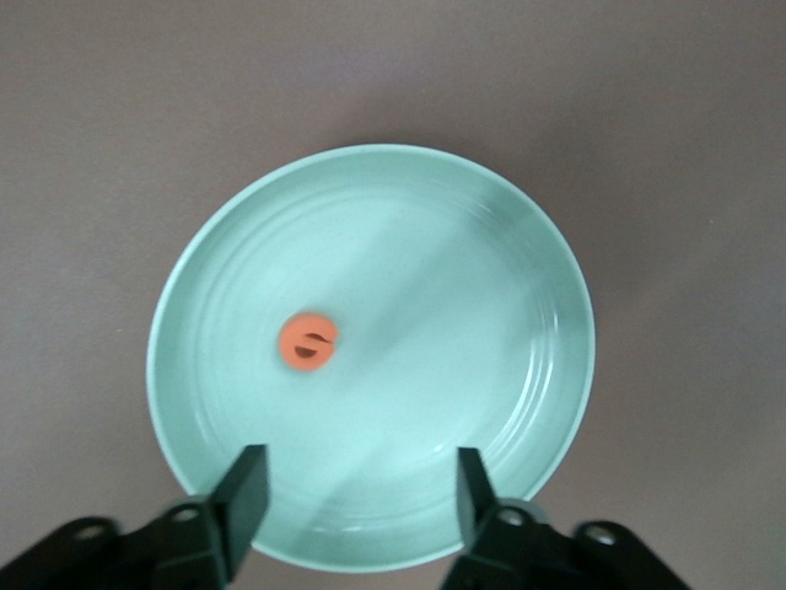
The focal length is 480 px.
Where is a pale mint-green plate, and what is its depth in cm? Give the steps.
Position in the image: (448, 283)
Opposite edges: (185, 486), (553, 226)
Apparent size = √((553 - 185)² + (486 - 226)²) = 451 px
Real size ≈ 19.5 cm
Depth = focal length × real size / apparent size = 480 × 19.5 / 451 = 20.8 cm
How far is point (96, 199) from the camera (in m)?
0.20
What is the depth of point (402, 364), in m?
0.23
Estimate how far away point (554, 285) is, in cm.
22.3
